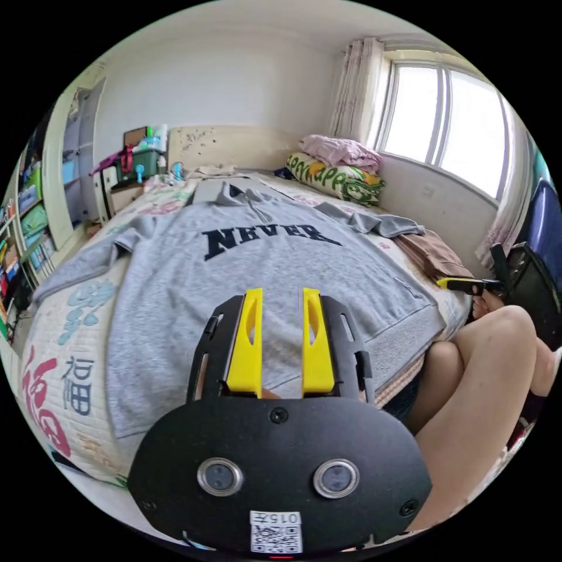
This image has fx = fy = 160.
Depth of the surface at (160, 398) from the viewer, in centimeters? ~12.5 cm
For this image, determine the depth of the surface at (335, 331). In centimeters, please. ~8.5 cm
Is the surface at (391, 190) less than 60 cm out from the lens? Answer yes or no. No
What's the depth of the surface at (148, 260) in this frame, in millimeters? ~300 mm
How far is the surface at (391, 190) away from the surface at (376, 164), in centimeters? ~29.9 cm
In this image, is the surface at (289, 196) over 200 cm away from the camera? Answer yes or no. No
